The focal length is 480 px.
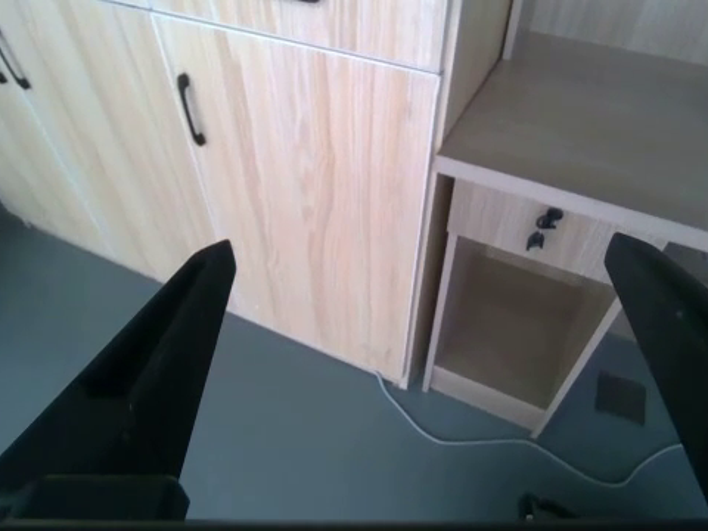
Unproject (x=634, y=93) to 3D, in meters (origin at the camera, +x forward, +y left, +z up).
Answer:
(0.700, -0.416, 0.254)

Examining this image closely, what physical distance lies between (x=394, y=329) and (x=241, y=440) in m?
0.400

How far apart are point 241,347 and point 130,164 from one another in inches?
18.29

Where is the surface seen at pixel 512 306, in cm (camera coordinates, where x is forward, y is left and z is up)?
(106.6, -35.5, -9.2)

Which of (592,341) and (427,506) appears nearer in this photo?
(592,341)

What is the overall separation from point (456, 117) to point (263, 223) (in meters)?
0.378

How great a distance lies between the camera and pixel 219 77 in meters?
0.674

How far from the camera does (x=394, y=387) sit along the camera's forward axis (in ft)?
3.486

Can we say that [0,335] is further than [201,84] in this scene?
Yes

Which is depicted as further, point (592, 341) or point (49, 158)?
point (49, 158)

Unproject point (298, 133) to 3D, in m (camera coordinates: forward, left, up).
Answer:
(0.679, 0.077, 0.183)

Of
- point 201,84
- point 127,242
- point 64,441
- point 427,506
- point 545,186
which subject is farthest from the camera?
point 127,242

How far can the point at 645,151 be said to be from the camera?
24.16 inches

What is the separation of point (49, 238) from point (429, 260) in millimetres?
1098

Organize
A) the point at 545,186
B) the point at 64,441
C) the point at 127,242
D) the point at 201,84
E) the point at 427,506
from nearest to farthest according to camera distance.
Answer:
1. the point at 64,441
2. the point at 545,186
3. the point at 201,84
4. the point at 427,506
5. the point at 127,242

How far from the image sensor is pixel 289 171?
28.98 inches

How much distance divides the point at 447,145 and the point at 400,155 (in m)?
0.062

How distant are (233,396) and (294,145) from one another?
60.4 cm

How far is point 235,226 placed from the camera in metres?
0.888

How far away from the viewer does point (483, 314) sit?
3.459ft

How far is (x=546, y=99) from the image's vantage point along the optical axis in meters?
0.692

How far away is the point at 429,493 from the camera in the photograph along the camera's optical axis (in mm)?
918

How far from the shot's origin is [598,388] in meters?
1.042
